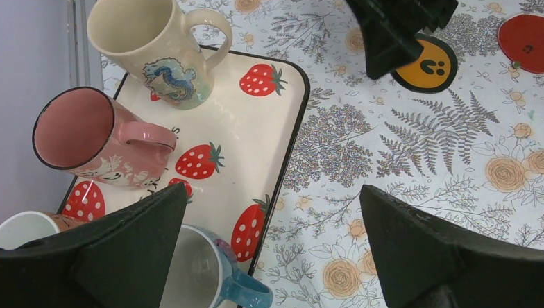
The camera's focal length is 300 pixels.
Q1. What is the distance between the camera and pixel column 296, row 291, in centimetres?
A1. Around 32.4 centimetres.

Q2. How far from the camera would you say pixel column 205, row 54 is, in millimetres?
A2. Around 421 millimetres.

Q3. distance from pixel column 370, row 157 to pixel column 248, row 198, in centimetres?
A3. Around 15.5 centimetres.

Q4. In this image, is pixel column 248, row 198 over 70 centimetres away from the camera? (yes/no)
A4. No.

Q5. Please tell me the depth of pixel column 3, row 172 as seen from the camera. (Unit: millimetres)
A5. Around 356 millimetres.

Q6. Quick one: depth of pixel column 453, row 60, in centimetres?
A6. Around 37.1 centimetres.

